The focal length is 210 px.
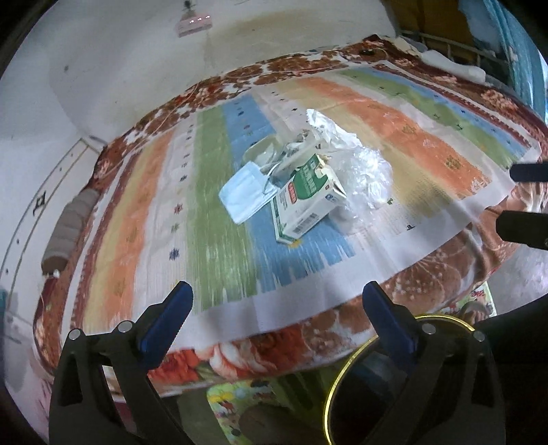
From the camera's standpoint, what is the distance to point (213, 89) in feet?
2.90

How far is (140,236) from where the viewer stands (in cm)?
37.3

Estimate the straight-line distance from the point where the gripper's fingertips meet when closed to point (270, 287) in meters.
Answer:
0.12

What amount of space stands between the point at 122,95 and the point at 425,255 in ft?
4.80

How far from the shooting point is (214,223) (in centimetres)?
33.3

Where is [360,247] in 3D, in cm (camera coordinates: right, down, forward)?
(9.9, 2.5, 23.6)

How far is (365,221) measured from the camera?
25.3cm

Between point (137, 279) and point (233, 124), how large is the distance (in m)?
0.49

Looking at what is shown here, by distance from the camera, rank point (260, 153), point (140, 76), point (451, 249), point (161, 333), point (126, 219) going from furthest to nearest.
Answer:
point (140, 76)
point (126, 219)
point (260, 153)
point (451, 249)
point (161, 333)

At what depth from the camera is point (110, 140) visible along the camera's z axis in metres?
0.96

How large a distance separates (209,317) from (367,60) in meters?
1.22

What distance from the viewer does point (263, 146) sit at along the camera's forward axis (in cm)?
36.5

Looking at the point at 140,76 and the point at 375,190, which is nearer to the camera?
the point at 375,190

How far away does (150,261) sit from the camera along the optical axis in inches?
12.60

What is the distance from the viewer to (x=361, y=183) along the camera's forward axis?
225 mm

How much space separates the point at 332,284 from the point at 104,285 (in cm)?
42.7

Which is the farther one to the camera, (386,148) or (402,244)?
(386,148)

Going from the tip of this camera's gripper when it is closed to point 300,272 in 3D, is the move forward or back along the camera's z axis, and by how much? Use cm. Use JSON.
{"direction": "forward", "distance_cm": 11.0}

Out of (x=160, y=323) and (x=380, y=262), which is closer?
(x=160, y=323)

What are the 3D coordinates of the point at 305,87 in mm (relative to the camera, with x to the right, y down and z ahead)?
(102, -505, 641)

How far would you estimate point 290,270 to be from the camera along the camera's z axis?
24.6cm

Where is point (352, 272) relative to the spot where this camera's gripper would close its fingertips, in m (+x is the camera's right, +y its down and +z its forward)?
(0.084, 0.017, 0.090)

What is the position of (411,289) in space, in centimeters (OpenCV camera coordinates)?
(15.2, 7.1, 19.6)

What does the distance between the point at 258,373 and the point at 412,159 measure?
0.41 meters

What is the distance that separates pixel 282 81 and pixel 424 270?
0.88 meters

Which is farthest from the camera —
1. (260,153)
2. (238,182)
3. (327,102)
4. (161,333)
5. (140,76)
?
(140,76)

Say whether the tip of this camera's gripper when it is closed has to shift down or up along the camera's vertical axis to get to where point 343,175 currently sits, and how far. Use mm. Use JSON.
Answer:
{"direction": "up", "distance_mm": 95}
